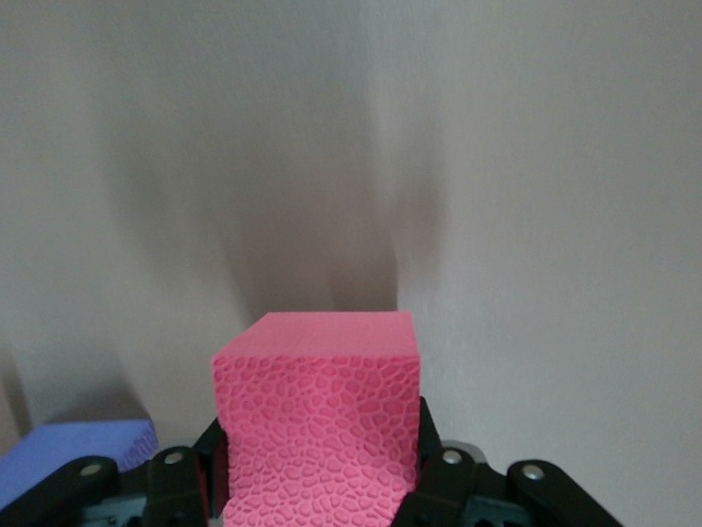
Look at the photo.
Depth reading at the red block? Answer in mm. Roughly is fine. Leave out the unit. 125
Looking at this photo, what's the depth of pixel (659, 91)? Answer in mm. Roughly is fine. Leave out the unit. 174
Depth estimate for pixel (218, 423), please. Answer in mm. Roughly is fine. Leave out the unit. 134
Out of pixel (238, 346) and the purple cube, which is closer in? pixel (238, 346)
